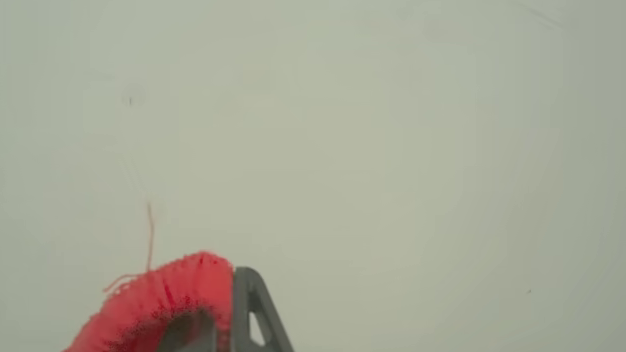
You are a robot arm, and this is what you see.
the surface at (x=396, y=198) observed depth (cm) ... 61.0
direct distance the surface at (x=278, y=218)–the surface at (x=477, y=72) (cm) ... 27.5
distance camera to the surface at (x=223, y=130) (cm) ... 60.3
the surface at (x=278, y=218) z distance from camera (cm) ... 61.8
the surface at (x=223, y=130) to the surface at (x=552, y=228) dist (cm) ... 40.9
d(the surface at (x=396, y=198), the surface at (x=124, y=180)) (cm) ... 34.5
